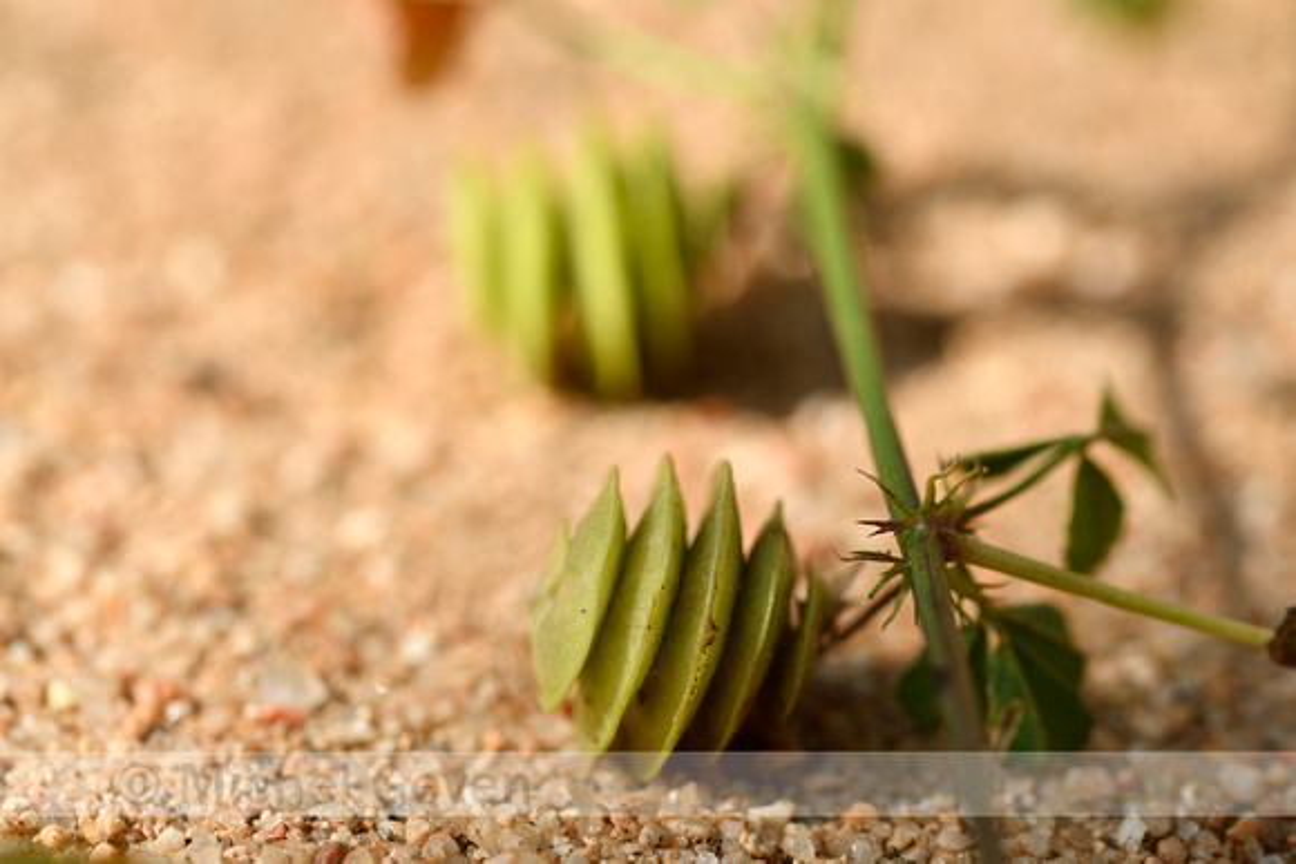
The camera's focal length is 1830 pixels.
i need the depth for the coiled seed pod near (671, 624)
1) 3.7 centimeters
2) 6.7 centimeters
2
Which sits in front relative to the camera, the blurred seed pod in background near (586, 262) or pixel (979, 128)?
1) pixel (979, 128)
2) the blurred seed pod in background near (586, 262)
2
How long would a straight line from the blurred seed pod in background near (586, 262) to the coiled seed pod near (671, 624) be?
1) 1.1 centimeters
2) 0.5 centimeters
3) 4.0 centimeters
4) 2.1 centimeters
3
Camera-to-pixel (593, 233) range?
1) 18.6 centimeters
2) 10.3 centimeters
3) 5.7 centimeters
4) 33.8 centimeters
2
Pixel (832, 474) is less than 4 centimeters from camera, true?
1) No
2) Yes
1
Pixel (336, 657): more than 20 centimeters from the lens or not?
1) No
2) Yes
1
Distance of pixel (593, 233) relative to pixel (979, 128)?
1) 4.0 centimeters
2) 5.7 centimeters
1
How far is pixel (336, 657) from pixel (832, 474)?
1) 3.1 centimeters
2) 5.0 centimeters
1
